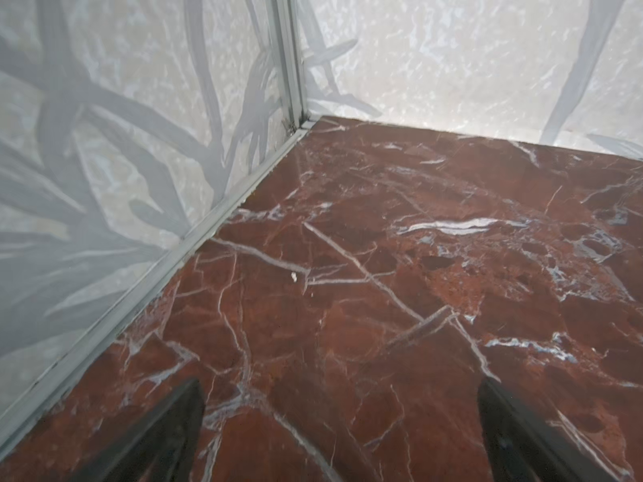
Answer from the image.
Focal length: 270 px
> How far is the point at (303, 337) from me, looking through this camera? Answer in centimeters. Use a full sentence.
The point at (303, 337) has a depth from the camera of 19 centimeters.
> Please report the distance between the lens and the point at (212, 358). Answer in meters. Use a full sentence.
Measured from the camera, the point at (212, 358) is 0.19 meters away.
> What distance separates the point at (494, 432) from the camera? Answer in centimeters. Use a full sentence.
Seen from the camera, the point at (494, 432) lies at a depth of 8 centimeters.
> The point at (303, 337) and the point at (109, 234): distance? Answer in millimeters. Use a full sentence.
The actual distance between the point at (303, 337) and the point at (109, 234) is close to 214 millimeters.
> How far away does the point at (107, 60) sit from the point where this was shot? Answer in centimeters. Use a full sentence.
The distance from the camera to the point at (107, 60) is 24 centimeters.
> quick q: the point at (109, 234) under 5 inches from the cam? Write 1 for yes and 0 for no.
0
